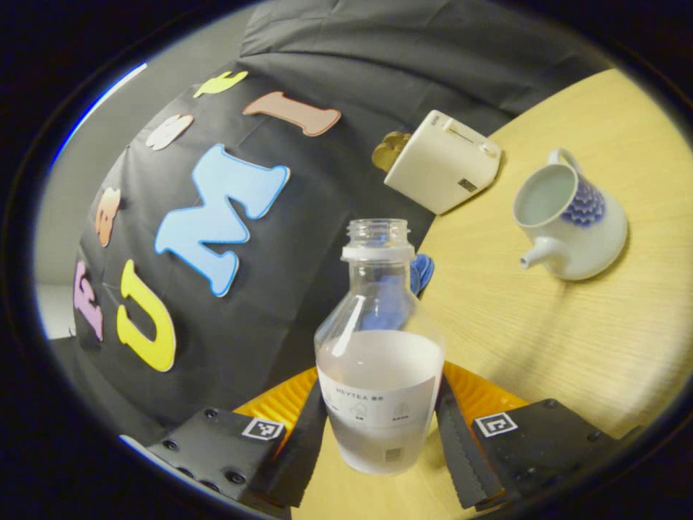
Input: Camera-wise, the spot at pixel (548, 380) or the spot at pixel (268, 218), which is closer?
A) the spot at pixel (548, 380)
B) the spot at pixel (268, 218)
Output: A
Input: I need the actual distance from the spot at pixel (224, 352) to the spot at pixel (244, 233), not the on-screen one.
A) 159 cm
B) 76 cm
C) 36 cm
D) 17 cm
Output: C
Input: Quick sanity check: the spot at pixel (224, 352) more than 40 cm out from the camera?
A) Yes
B) No
Output: A
Input: Can you tell how far the spot at pixel (236, 211) is from the camera?
A) 53 cm
B) 87 cm
Output: A
Input: Camera distance of the spot at pixel (244, 233)?
A) 191 cm
B) 100 cm
C) 52 cm
D) 365 cm
Output: C
Input: What depth would a depth sensor at the camera report for the spot at pixel (201, 256)?
A) 6 cm
B) 26 cm
C) 52 cm
D) 13 cm
Output: C
Input: Depth to the spot at pixel (200, 290), please.
A) 52 cm
B) 101 cm
Output: A
